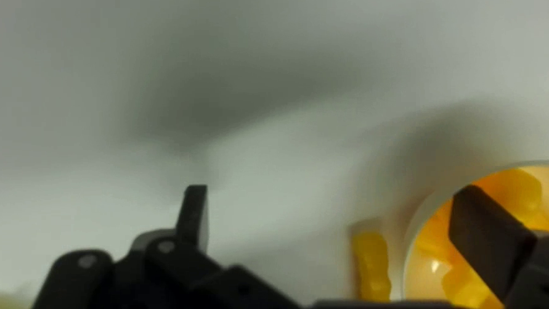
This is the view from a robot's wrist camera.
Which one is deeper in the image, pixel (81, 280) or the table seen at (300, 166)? the table seen at (300, 166)
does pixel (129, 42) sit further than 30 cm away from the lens no
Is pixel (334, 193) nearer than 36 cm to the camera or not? yes
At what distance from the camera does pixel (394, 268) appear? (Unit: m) 0.203 m
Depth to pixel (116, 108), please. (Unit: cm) 15.6 cm
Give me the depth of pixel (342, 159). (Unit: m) 0.177 m
